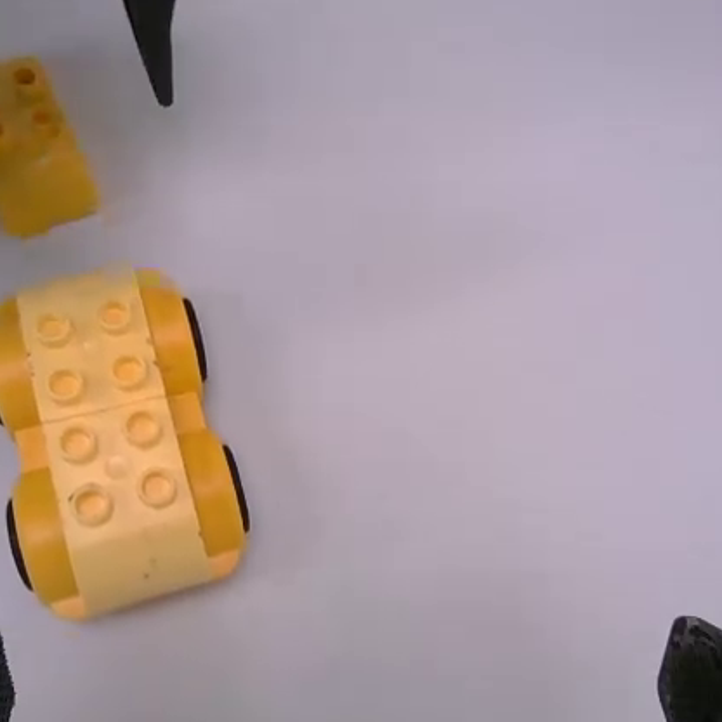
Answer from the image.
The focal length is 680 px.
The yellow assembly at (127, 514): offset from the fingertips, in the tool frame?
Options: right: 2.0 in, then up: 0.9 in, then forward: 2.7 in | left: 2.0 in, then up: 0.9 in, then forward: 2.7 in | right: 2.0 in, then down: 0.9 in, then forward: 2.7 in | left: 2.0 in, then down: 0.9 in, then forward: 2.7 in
left: 2.0 in, then down: 0.9 in, then forward: 2.7 in

